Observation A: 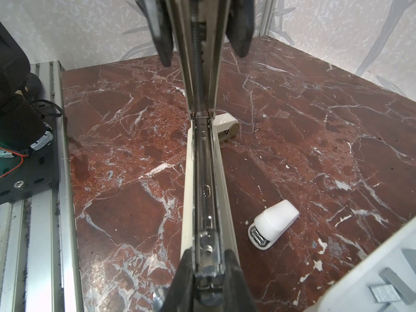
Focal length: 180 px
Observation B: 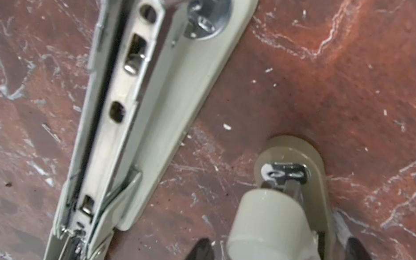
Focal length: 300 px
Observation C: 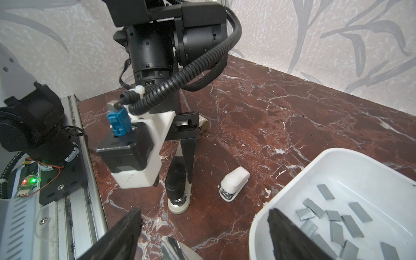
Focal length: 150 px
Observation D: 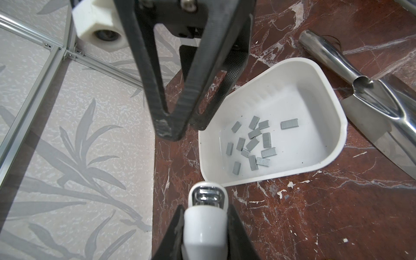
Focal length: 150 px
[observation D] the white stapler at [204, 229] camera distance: 7 cm
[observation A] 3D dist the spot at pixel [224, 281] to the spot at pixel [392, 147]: 41 cm
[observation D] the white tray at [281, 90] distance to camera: 28 cm
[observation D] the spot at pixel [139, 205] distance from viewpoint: 55 cm
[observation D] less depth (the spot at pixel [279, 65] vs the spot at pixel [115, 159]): the spot at pixel [279, 65]
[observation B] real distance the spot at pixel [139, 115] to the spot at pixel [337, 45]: 7 cm
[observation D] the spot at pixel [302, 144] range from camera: 24 cm
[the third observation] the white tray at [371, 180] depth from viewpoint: 23 cm
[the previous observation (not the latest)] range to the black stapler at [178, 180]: 22 cm
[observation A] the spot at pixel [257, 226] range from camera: 18 cm
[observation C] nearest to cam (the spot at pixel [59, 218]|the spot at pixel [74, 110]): the spot at pixel [59, 218]
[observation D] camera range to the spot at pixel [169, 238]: 7 cm
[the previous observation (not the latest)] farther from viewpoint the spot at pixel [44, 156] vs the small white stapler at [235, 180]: the spot at pixel [44, 156]
